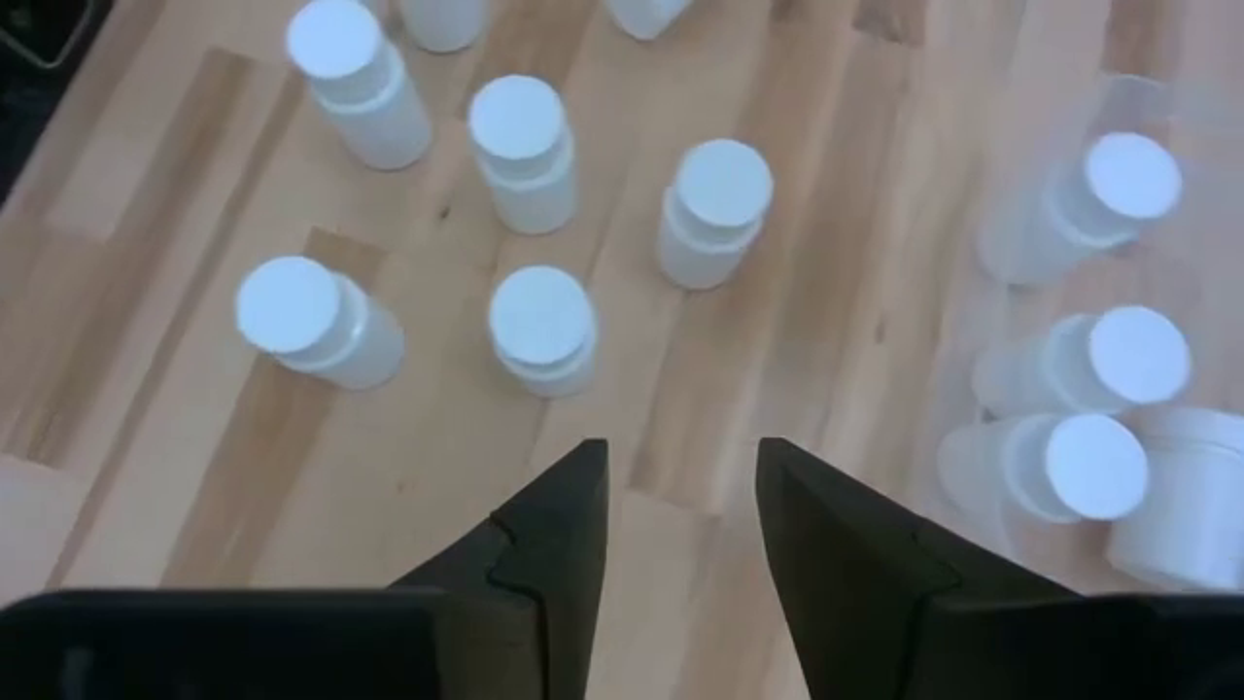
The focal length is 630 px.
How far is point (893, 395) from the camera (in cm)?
29.1
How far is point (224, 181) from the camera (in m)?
0.30
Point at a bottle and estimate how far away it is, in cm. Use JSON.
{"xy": [343, 55], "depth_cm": 24.0}
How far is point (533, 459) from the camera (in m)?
0.28
